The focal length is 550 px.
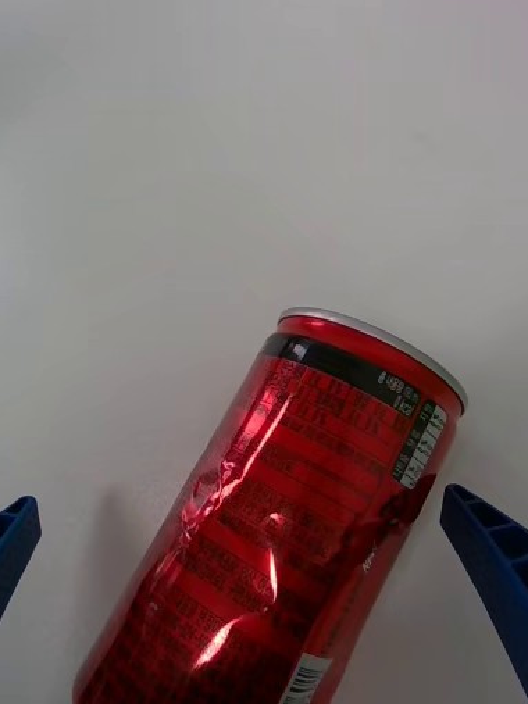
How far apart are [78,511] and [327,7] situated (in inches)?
8.39

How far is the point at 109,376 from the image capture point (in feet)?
0.59

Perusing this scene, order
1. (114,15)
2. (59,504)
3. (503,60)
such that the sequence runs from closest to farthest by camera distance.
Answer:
(59,504), (503,60), (114,15)

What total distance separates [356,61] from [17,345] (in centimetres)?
16.5

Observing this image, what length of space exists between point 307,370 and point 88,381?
0.09m

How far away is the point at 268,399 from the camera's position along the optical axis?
12.1 cm

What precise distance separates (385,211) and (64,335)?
118mm

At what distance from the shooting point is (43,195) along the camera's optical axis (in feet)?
0.69

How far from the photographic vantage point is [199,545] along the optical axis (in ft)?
0.37

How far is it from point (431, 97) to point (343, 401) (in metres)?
0.14

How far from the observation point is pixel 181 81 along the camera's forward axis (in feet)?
0.71

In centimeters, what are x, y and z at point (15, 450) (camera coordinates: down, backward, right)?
(3.3, -17.6, -8.2)

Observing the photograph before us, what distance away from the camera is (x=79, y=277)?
19.4 centimetres

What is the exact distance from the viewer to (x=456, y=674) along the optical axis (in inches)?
5.50

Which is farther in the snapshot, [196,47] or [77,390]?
[196,47]

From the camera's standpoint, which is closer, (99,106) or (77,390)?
(77,390)

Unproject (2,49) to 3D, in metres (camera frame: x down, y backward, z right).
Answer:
(-0.138, -0.240, -0.119)

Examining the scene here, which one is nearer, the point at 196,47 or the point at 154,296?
the point at 154,296

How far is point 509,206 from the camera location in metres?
0.18

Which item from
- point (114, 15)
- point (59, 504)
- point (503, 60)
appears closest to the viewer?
point (59, 504)

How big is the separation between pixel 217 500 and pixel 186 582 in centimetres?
1.7

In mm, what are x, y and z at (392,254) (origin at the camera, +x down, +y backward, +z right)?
(-32, -180, 42)

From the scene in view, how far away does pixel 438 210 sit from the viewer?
18.3 cm
